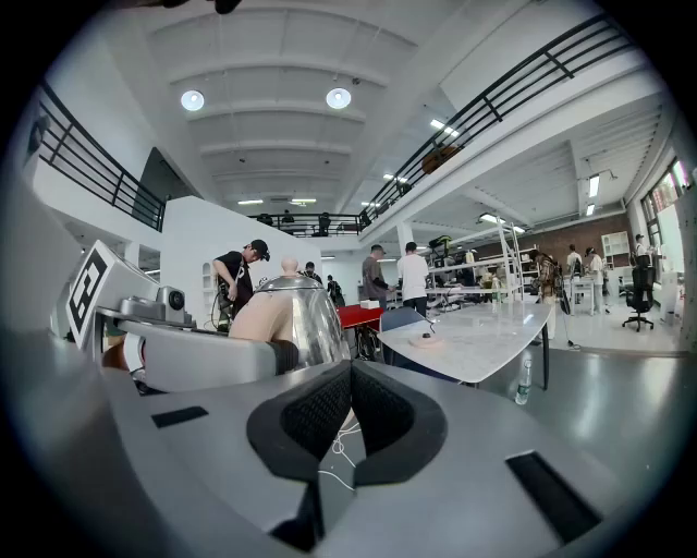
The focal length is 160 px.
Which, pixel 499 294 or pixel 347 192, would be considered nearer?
pixel 499 294

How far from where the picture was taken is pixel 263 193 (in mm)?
6864

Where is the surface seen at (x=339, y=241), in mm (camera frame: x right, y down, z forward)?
(-395, -1249, 5448)

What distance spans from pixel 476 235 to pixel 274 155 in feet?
21.831

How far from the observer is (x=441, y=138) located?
237.6 cm

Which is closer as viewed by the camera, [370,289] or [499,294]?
[499,294]

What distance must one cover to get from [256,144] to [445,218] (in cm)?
646.6

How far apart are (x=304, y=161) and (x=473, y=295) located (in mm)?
7555

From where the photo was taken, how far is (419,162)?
309.4 centimetres

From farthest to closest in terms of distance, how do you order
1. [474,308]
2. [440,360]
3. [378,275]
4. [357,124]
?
[357,124], [378,275], [474,308], [440,360]

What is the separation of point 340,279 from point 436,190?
4202mm

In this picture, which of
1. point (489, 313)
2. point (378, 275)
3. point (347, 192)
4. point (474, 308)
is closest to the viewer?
point (489, 313)

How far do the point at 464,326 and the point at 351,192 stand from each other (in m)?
6.685

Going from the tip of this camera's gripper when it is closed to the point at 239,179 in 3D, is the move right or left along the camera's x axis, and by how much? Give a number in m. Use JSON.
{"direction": "left", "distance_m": 4.748}

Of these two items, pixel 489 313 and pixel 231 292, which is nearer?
pixel 489 313

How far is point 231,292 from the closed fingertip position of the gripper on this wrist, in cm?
156.9

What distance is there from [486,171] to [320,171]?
624.7 centimetres

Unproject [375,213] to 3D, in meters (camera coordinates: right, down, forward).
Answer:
(0.791, -2.143, 5.149)

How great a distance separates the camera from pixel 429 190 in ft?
8.630

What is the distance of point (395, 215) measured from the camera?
146.57 inches

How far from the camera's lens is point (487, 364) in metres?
0.392

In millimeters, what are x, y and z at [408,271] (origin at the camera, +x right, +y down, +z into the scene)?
(829, -94, 2281)

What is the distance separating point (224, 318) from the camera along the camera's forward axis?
154.9 centimetres

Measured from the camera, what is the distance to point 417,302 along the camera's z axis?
2279mm

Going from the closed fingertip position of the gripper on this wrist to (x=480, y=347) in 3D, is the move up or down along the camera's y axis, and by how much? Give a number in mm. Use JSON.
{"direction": "down", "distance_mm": 215}

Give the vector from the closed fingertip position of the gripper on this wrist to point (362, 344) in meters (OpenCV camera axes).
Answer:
(0.178, 0.971, 2.325)

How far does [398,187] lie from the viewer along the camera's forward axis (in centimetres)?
375.0
